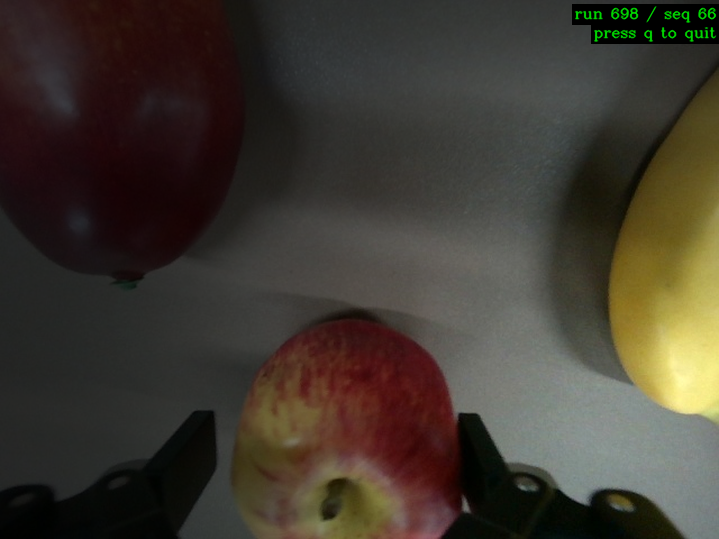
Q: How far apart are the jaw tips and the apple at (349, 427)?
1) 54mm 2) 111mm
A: 1
